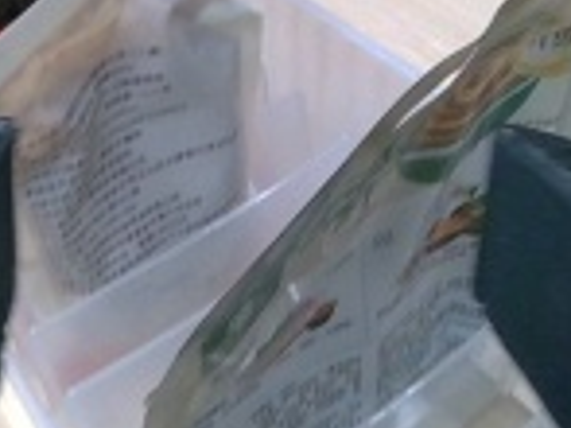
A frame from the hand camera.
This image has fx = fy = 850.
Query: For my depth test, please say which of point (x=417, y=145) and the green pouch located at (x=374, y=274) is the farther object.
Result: the green pouch located at (x=374, y=274)
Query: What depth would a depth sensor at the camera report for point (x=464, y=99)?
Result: 16.2 cm
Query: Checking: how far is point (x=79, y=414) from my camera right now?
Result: 23.1 cm
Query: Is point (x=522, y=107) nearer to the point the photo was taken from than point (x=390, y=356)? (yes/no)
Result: yes
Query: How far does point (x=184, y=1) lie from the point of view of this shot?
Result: 20.8 cm
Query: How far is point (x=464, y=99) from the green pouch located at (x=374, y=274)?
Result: 4.7 cm
